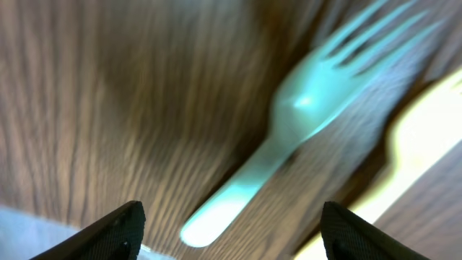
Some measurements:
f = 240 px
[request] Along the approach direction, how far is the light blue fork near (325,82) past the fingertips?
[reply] 1.2 cm
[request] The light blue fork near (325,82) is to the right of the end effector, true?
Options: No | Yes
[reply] Yes
